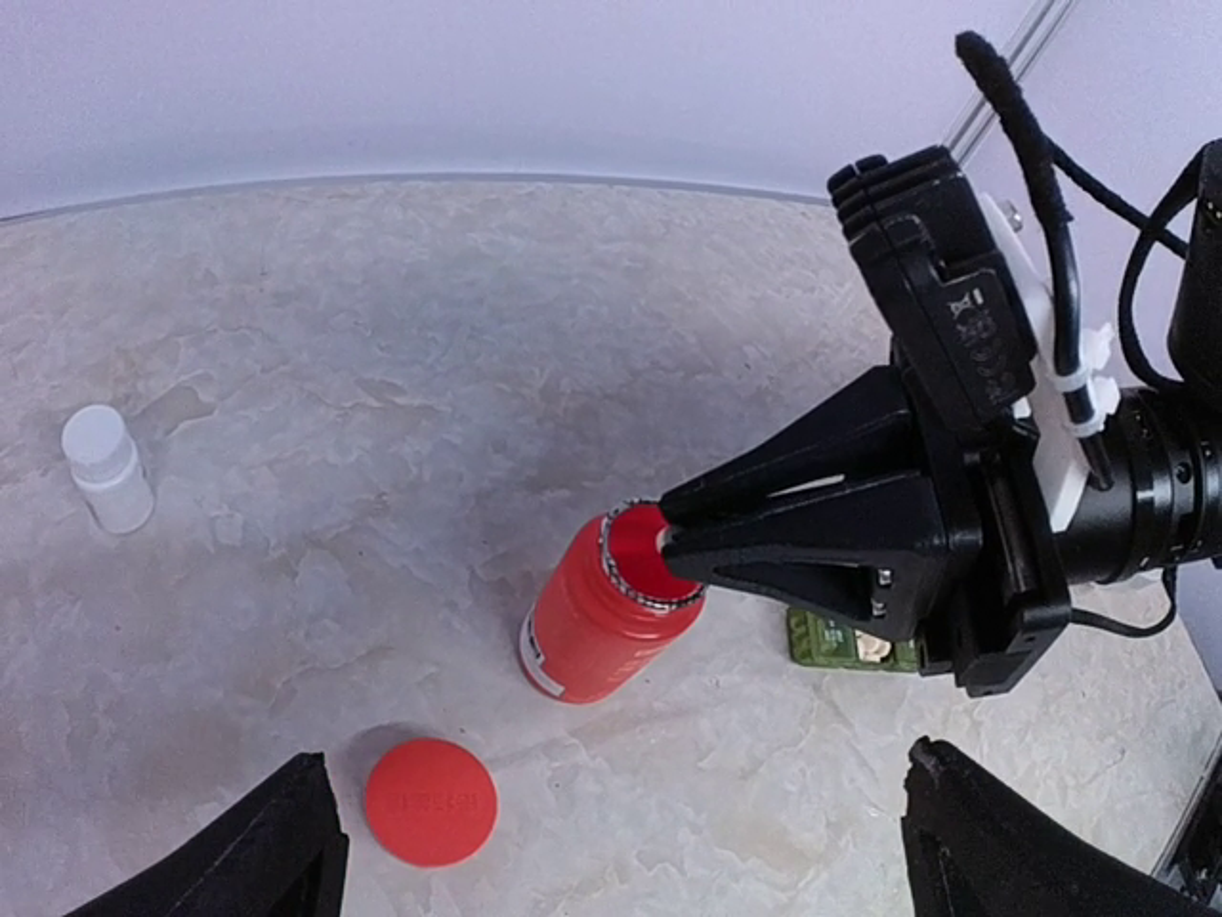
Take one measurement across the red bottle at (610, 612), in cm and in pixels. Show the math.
Actual size ≈ 4.7 cm
Edge pixels: (564, 559), (650, 658)
Size in the image = √((650 − 564)² + (658 − 559)²) = 131 px
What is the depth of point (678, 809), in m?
0.273
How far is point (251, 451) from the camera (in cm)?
30.1
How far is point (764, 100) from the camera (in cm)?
57.7
